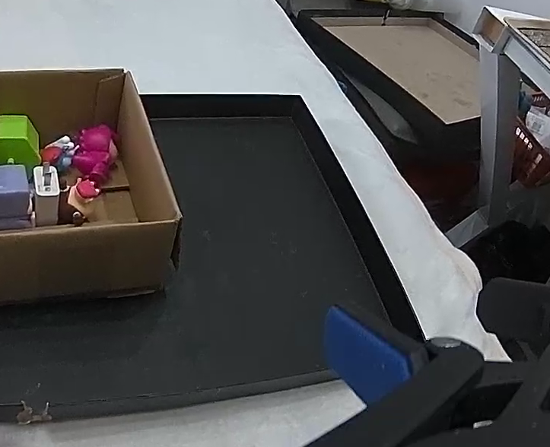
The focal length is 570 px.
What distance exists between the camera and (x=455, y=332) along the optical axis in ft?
1.764

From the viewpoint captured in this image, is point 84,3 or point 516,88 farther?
point 84,3

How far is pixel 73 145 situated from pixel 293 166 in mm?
247

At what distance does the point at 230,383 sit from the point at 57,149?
267 mm

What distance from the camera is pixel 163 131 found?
0.619 m

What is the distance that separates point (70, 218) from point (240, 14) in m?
0.526

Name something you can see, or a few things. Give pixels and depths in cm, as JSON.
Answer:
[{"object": "white charger", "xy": [46, 191], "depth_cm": 45.3}, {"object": "dark side table", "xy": [399, 59], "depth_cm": 96.6}, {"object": "cardboard box", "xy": [72, 258], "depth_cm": 38.9}, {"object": "lilac cube", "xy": [5, 191], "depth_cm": 43.3}, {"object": "green block", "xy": [12, 137], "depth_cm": 46.4}, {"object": "black tray", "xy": [263, 211], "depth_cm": 58.3}]

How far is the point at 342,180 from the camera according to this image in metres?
0.614

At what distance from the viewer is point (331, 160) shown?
631 mm

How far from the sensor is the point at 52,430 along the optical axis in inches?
14.66

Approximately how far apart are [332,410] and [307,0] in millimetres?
828

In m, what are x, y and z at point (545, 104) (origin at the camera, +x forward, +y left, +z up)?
(0.821, -0.440, 0.174)

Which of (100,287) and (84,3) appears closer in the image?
(100,287)

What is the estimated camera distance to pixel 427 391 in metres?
0.085

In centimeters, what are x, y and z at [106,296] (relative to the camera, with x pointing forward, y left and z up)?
(44.5, 13.5, -6.0)

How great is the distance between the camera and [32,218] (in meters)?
0.459

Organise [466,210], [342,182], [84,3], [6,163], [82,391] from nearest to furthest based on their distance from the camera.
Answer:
1. [82,391]
2. [6,163]
3. [342,182]
4. [84,3]
5. [466,210]

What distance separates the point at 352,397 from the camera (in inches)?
18.52
